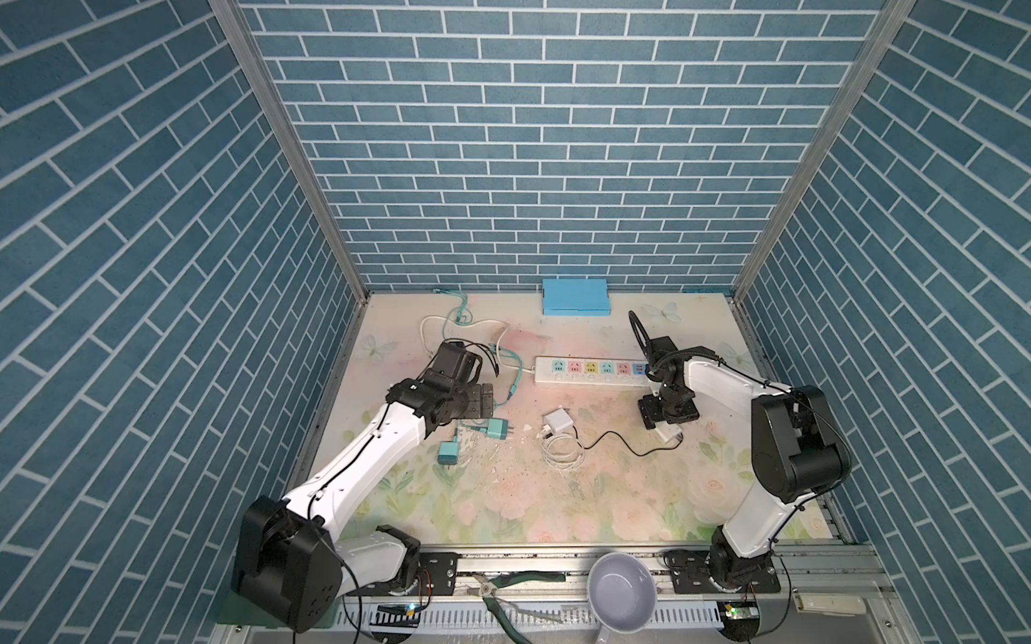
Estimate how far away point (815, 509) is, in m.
0.840
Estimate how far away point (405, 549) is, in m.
0.643
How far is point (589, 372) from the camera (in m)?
1.019
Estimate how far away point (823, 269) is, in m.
0.915
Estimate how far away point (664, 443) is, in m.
0.913
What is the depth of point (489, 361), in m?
0.687
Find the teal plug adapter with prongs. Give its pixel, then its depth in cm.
(498, 427), 92.3 cm
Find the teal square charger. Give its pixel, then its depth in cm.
(448, 452), 88.6 cm
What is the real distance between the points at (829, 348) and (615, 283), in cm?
58.0
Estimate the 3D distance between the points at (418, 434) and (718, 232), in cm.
97.6
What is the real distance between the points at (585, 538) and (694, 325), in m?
0.683
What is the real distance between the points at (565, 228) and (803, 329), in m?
0.660
